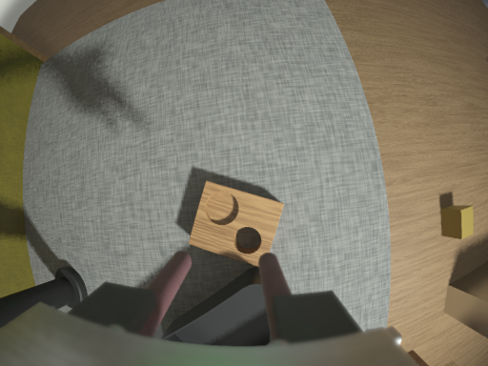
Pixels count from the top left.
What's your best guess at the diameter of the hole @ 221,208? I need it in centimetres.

4.3

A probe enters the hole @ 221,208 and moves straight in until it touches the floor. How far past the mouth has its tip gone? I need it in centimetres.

0.8

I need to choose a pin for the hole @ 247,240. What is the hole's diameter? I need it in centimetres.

3.5

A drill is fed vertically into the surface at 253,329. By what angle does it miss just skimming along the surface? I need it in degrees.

90

